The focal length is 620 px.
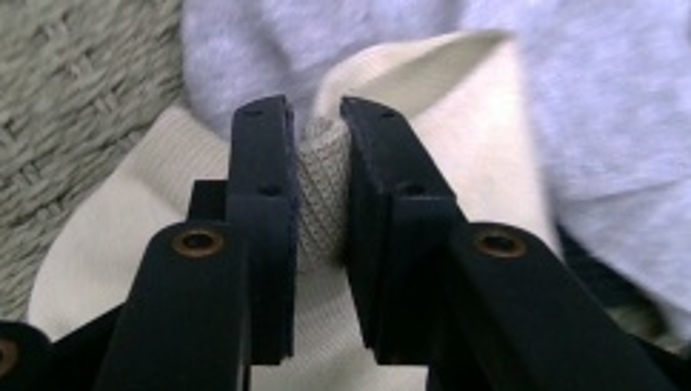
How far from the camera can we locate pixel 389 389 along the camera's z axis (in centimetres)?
11.2

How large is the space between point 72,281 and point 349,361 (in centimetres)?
6.0

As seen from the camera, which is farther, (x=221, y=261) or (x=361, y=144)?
(x=361, y=144)

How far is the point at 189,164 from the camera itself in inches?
5.23

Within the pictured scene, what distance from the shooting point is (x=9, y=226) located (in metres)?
0.137

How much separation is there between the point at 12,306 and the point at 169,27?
7.6 centimetres

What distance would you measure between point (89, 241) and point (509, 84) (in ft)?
0.302

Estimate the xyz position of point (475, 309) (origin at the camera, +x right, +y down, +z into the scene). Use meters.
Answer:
(0.014, 0.012, 0.070)

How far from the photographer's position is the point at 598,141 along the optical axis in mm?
144

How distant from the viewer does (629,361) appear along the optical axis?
0.061m

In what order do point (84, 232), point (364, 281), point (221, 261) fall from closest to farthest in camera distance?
point (221, 261), point (364, 281), point (84, 232)

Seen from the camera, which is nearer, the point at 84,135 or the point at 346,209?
the point at 346,209

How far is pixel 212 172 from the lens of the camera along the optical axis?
0.438ft

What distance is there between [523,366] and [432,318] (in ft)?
0.085

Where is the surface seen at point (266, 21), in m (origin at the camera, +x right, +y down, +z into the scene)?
(-0.017, -0.038, 0.132)

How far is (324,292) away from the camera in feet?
0.338

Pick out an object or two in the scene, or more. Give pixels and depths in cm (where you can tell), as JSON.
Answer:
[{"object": "grey sock", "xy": [606, 52], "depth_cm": 15.1}, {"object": "cream sock", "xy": [424, 95]}]

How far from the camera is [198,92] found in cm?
13.8
